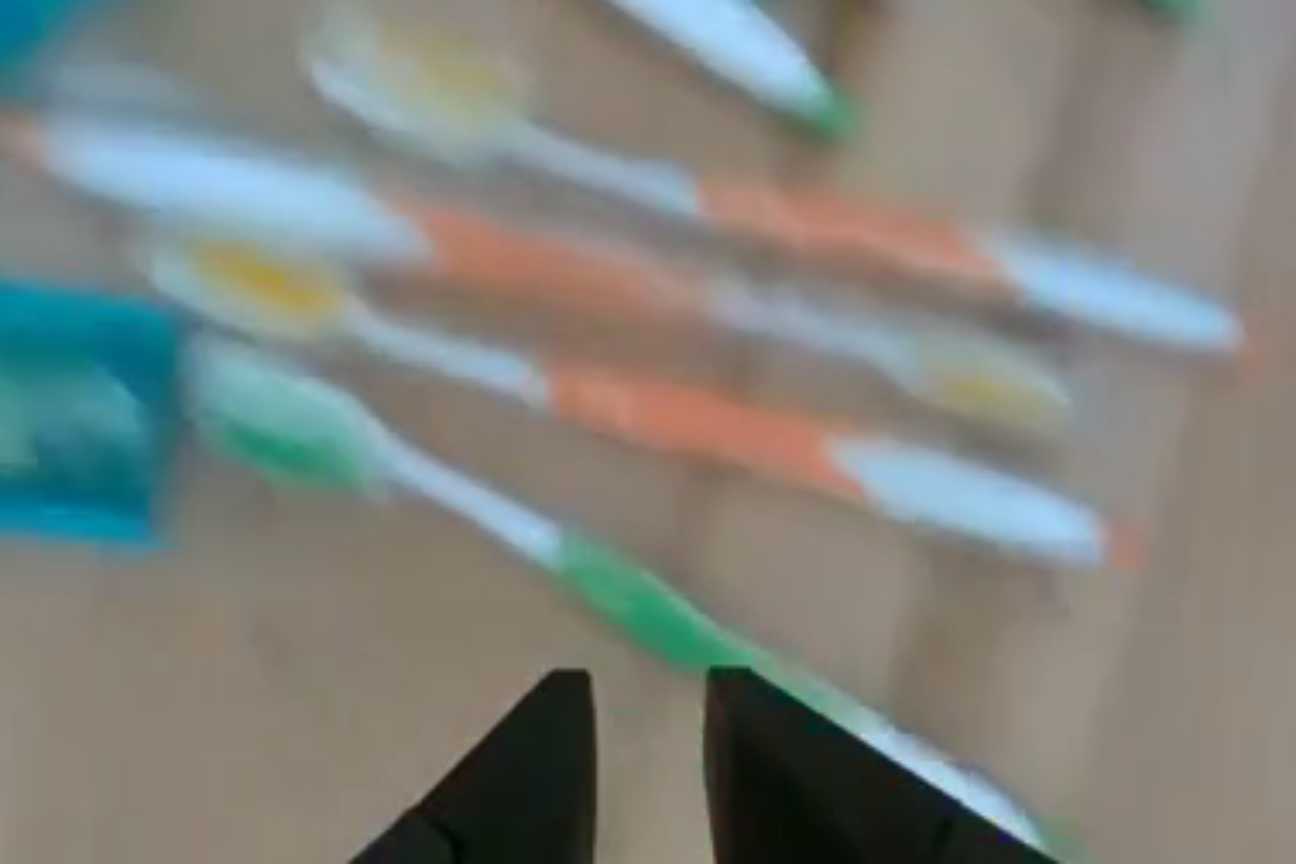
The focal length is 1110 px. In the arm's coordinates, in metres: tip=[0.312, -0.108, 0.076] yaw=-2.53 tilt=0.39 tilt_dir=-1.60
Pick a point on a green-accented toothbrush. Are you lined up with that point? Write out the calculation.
Green-accented toothbrush: pixel (615, 598)
Where the gripper would land: (486, 607)
Error right in the image ≈ 0.023 m
Error up in the image ≈ 0.001 m
Image right, in the arm's axes = (cos(yaw), sin(yaw)) = (cos(-2.53), sin(-2.53)) = (-0.819, -0.574)
Image up, in the arm's axes = (-sin(yaw), cos(yaw)) = (0.574, -0.819)
Move = error right * image right + error up * image up = 0.023 * (-0.819, -0.574) + 0.001 * (0.574, -0.819) = (-0.018, -0.014) m
Goal = tip + move = (0.312, -0.108) + (-0.018, -0.014) = (0.294, -0.122) m
Distance to move = sqrt((-0.018)^2 + (-0.014)^2) = 0.023 m
Lined up (within 0.02 m)? 0.023 >= 0.02, so no
